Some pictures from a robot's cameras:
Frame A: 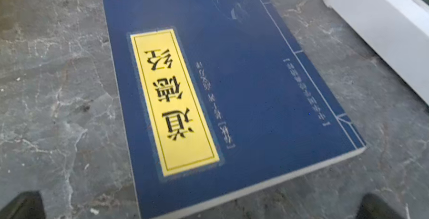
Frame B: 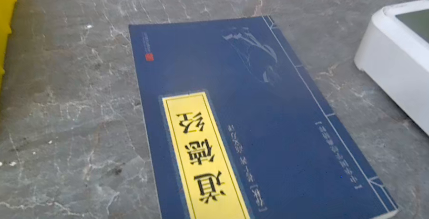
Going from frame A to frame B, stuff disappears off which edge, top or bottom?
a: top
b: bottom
b
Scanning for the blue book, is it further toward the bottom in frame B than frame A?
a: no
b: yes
b
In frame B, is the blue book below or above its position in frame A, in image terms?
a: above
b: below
b
